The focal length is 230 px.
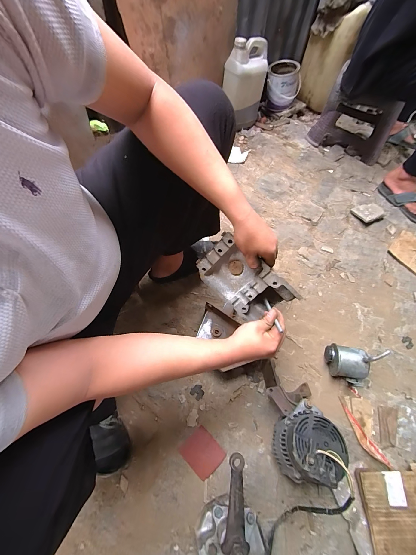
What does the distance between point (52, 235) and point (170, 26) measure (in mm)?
906

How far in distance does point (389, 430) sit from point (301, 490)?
0.295 metres

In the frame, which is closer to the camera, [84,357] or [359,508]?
[84,357]

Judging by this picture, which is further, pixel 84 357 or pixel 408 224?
pixel 408 224

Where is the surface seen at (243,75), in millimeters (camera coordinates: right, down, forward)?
(145, -815, 946)

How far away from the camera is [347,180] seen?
101.2cm

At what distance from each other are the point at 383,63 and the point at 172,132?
0.828 metres

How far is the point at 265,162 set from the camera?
3.428 ft

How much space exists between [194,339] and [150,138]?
1.186 feet

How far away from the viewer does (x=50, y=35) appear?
0.200m

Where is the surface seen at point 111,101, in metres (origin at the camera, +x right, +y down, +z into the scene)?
(-0.131, -0.240, 0.319)

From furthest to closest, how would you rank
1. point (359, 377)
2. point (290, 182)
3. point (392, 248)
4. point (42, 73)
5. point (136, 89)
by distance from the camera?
point (290, 182) → point (392, 248) → point (359, 377) → point (136, 89) → point (42, 73)

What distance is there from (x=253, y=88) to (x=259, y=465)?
133.4 cm

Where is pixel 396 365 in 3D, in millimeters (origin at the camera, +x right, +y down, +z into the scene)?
(579, 270, 720)

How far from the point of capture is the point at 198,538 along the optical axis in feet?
1.663

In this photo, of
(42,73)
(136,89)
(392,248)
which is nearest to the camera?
(42,73)

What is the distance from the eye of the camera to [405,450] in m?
0.629

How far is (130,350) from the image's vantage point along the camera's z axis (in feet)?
1.324

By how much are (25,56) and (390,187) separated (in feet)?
3.889

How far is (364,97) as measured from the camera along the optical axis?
86.1cm

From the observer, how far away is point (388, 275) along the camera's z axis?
836 mm

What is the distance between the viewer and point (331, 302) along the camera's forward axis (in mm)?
804
